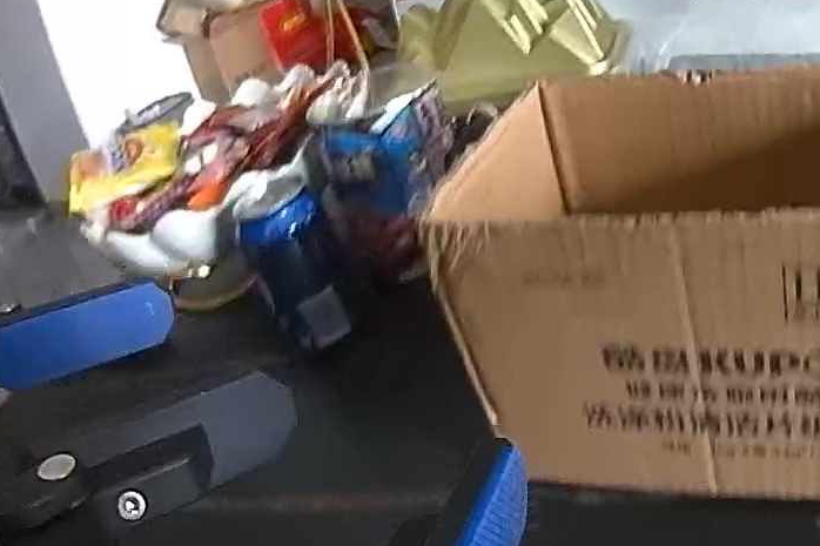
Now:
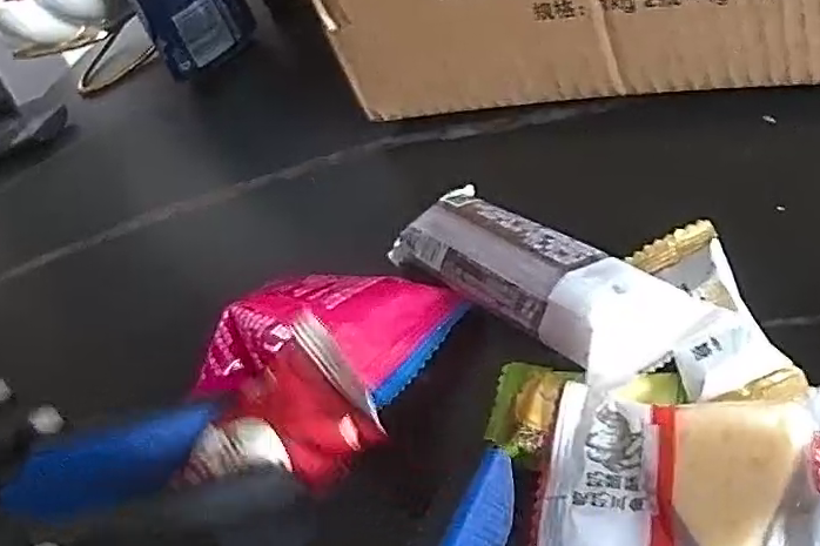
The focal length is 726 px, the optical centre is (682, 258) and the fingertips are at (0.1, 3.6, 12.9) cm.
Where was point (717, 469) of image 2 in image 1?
out of view
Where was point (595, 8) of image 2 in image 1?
[706, 451]
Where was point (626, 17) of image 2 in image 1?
[728, 458]
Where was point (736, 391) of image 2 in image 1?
out of view
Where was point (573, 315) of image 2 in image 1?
out of view
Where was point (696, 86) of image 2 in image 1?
[768, 496]
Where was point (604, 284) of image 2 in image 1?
out of view
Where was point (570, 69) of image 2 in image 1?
[680, 478]
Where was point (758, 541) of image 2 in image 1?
out of view
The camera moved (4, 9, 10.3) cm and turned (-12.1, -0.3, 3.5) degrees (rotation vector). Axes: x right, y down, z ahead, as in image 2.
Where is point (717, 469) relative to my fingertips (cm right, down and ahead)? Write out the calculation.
Match in image 1: out of view, so can't triangulate
Estimated depth ≈ 13.0 cm
Right of the camera = (x − centre x) × depth ÷ focal length = (717 − 682) × 13.0 ÷ 726 = 0.6 cm
Down from the camera = (y − centre y) × depth ÷ focal length = (469 − 258) × 13.0 ÷ 726 = 3.8 cm
Offset = (right, down, depth) − fingertips = (0.6, 3.8, 13.0) − (0.1, 3.6, 12.9) = (0.5, 0.2, 0.1) cm
If I closed now, would that point be between the fingertips? yes
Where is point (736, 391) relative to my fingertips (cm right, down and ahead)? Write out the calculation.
Match in image 1: out of view, so can't triangulate
Estimated depth ≈ 14.4 cm
Right of the camera = (x − centre x) × depth ÷ focal length = (736 − 682) × 14.4 ÷ 726 = 1.1 cm
Down from the camera = (y − centre y) × depth ÷ focal length = (391 − 258) × 14.4 ÷ 726 = 2.6 cm
Offset = (right, down, depth) − fingertips = (1.1, 2.6, 14.4) − (0.1, 3.6, 12.9) = (1.0, -1.0, 1.5) cm
If I closed now, would that point be between the fingertips? no
